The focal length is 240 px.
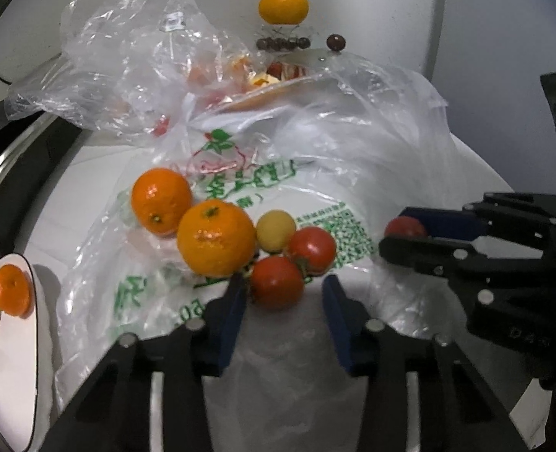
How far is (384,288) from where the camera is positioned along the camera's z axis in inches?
5.08

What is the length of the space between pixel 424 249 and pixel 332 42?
0.31 metres

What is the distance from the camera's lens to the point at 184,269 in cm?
13.7

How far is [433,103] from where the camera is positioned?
135 mm

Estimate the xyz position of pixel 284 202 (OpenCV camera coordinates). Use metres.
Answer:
(0.005, -0.018, 0.177)

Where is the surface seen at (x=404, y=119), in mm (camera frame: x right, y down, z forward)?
(102, -86, 154)

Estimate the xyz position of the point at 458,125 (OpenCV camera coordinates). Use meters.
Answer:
(0.417, -0.231, 0.383)

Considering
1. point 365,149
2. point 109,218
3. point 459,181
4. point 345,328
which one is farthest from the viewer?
point 365,149

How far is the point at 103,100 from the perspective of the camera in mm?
210

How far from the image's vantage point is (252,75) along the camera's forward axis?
1.062ft

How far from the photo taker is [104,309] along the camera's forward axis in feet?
0.37

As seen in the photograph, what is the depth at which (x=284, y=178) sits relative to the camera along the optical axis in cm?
19.5

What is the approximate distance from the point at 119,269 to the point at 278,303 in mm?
111

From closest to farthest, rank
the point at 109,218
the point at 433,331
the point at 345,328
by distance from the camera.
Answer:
the point at 345,328
the point at 433,331
the point at 109,218

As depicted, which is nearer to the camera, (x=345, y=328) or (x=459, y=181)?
(x=345, y=328)

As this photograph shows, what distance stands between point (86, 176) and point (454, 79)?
69.8cm

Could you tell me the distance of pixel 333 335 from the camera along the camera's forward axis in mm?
91

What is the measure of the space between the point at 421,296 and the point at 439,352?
7.5cm

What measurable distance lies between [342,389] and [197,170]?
7.17 inches

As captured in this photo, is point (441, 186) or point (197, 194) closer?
point (441, 186)

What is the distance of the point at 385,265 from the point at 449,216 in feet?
0.17

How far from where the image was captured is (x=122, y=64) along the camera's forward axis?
17.2 centimetres

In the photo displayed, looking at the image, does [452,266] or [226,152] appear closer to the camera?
[452,266]
